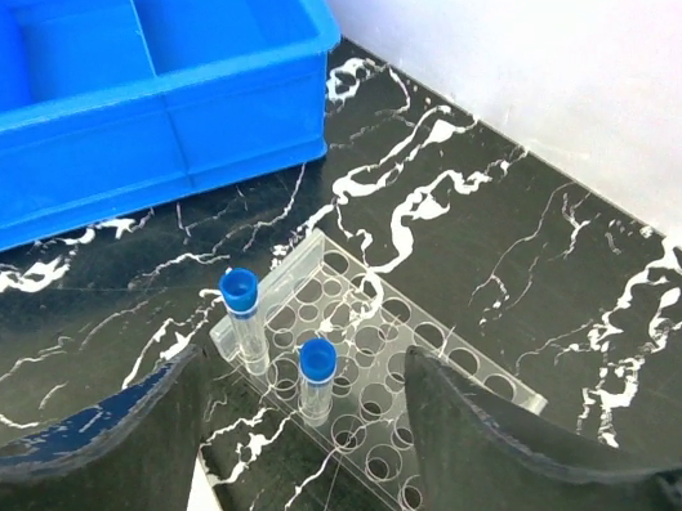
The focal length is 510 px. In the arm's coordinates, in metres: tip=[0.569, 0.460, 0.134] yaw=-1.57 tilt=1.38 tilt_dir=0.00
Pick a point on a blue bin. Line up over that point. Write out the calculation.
Blue bin: pixel (63, 104)
Where the gripper would land: (310, 444)
Error right in the picture ~ -0.107 m
Error up in the picture ~ 0.124 m
Picture right, in the arm's axes = (cos(yaw), sin(yaw)) = (cos(-1.57), sin(-1.57)) = (0.001, -1.000)
Picture up, in the arm's axes = (-sin(yaw), cos(yaw)) = (1.000, 0.001)
Move = error right * picture right + error up * picture up = -0.107 * (0.001, -1.000) + 0.124 * (1.000, 0.001) = (0.124, 0.107) m
New position = tip + move = (0.569, 0.460) + (0.124, 0.107) = (0.693, 0.567) m
Distance to move = sqrt(0.124**2 + 0.107**2) = 0.164 m
Lined up before the move (within 0.02 m)? 0.164 >= 0.02, so no
